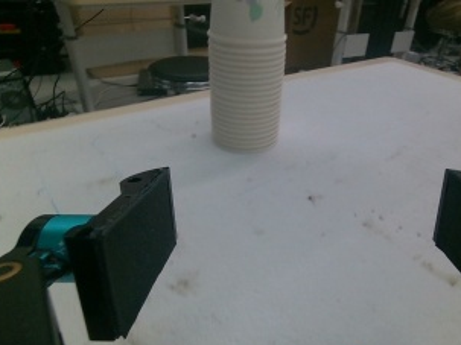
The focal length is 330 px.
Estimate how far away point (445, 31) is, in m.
2.54
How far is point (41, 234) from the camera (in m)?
0.07
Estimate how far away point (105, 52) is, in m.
1.61
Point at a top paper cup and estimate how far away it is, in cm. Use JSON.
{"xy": [245, 18], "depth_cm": 26.7}
